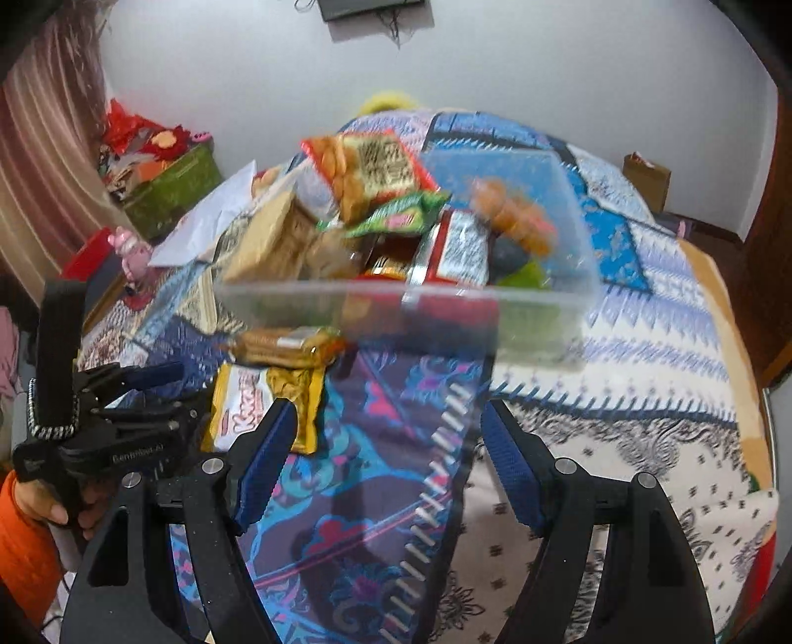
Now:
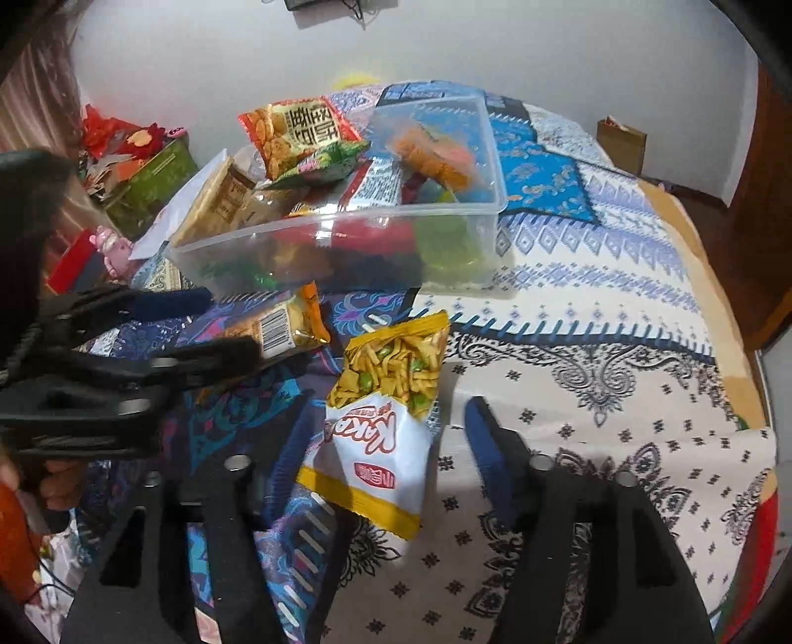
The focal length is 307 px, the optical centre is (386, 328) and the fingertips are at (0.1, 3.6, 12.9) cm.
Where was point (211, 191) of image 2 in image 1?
[274, 228]
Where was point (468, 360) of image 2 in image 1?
[548, 437]
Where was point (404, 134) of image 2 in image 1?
[491, 194]
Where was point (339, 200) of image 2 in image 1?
[428, 262]
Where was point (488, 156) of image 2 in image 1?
[575, 230]
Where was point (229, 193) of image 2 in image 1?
[292, 231]
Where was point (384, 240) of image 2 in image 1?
[476, 314]
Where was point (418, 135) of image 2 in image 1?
[504, 198]
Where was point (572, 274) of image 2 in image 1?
[632, 350]
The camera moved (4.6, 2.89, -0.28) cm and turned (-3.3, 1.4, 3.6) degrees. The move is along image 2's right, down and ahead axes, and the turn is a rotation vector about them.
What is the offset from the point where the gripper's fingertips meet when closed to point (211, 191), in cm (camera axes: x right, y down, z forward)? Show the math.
In image 1: (274, 228)
Lens distortion: too large to triangulate
Depth ~ 18.4 cm
Right of the camera ~ -13.0 cm
Down from the camera ~ -10.2 cm
From the fingertips = (right, down, depth) - fingertips = (-13.0, -10.2, 18.4) - (0.1, 3.6, 12.9) = (-13.1, -13.8, 5.5) cm
Between the fingers? no
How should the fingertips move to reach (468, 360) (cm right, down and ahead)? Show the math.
In image 1: (548, 437)
Lens distortion: too large to triangulate
Depth ~ 14.8 cm
Right of the camera ~ 4.1 cm
Down from the camera ~ 1.6 cm
From the fingertips = (right, down, depth) - fingertips = (4.1, 1.6, 14.8) - (0.1, 3.6, 12.9) = (4.0, -2.0, 1.9) cm
Between the fingers? no
